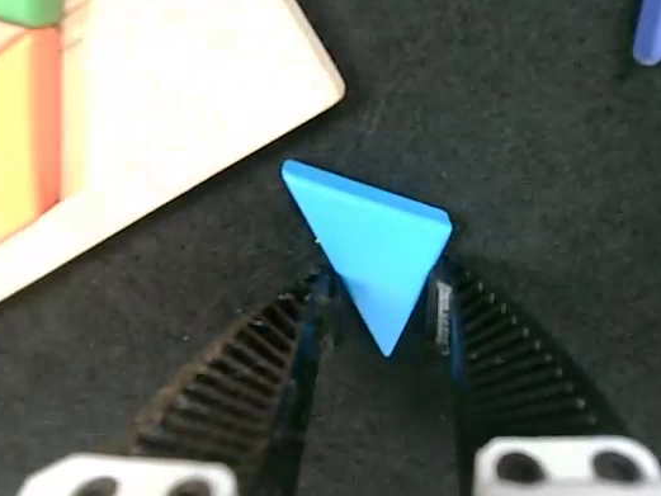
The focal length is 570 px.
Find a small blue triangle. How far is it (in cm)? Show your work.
Location: (369, 239)
Edges: (330, 262), (428, 205)
Apparent span = sqrt((428 - 330)^2 + (262 - 205)^2) = 113 px
Actual span: about 2.4 cm
Distance = focal length * actual span / apparent span = 570 * 2.4 / 113 = 12.1 cm
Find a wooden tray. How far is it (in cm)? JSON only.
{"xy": [201, 72], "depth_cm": 10.5}
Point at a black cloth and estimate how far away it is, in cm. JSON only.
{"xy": [555, 135], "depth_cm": 11.5}
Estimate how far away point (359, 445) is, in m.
0.152
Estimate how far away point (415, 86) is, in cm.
10.9
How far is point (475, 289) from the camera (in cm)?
11.5
